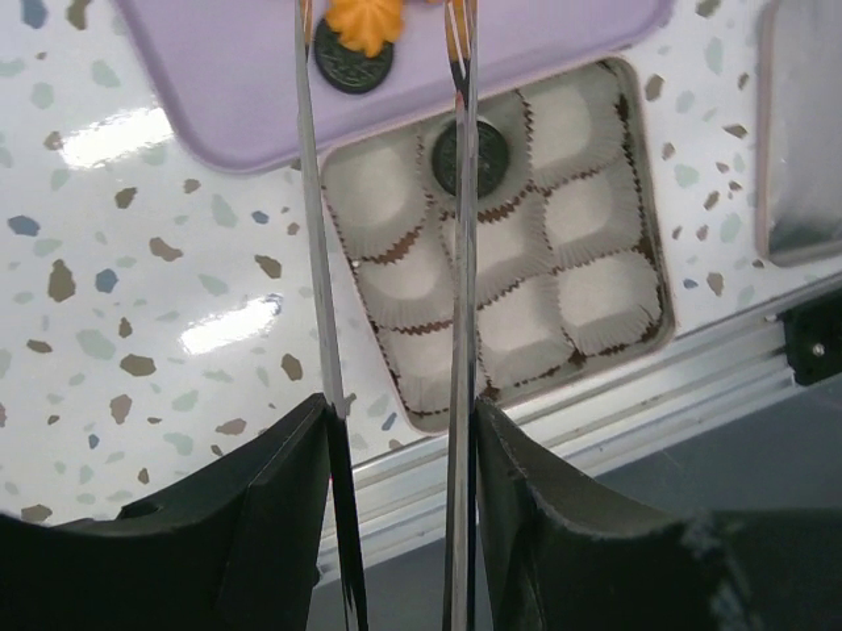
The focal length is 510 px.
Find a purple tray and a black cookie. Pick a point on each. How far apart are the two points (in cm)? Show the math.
Purple tray: at (217, 58), depth ≈ 28.3 cm
Black cookie: at (349, 71), depth ≈ 28.3 cm
Offset in the image plane ≈ 7.4 cm
Depth offset = 28.3 − 28.3 = 0.0 cm
Straight-line distance = √(offset in the image plane² + depth offset²) = √(7.4² + 0.0²) = 7.4 cm
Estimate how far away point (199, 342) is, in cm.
33.3
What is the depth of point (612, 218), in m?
0.333
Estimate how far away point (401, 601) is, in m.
0.423
